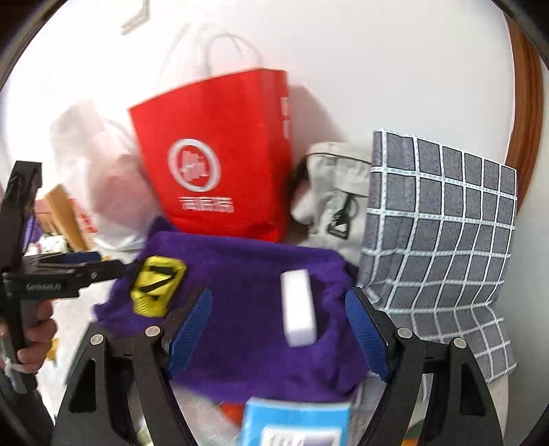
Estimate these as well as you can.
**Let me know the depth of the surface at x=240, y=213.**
0.311 m

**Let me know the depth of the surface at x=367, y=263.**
0.215 m

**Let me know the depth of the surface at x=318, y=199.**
0.290 m

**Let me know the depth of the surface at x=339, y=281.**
0.239 m

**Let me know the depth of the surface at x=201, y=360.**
0.213 m

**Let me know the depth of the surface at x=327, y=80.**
0.264 m

